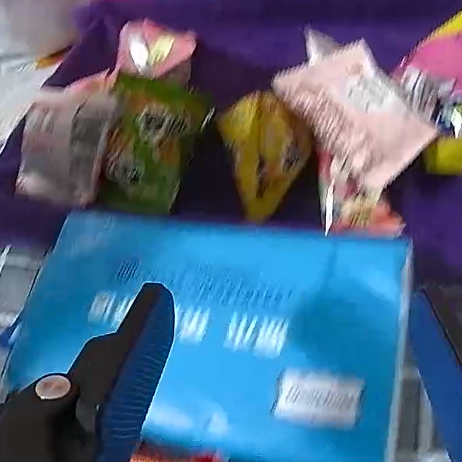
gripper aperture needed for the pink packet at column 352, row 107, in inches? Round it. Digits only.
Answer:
2
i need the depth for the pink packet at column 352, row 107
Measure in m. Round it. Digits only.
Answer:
0.23
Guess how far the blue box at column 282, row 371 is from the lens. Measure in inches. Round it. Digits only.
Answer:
6
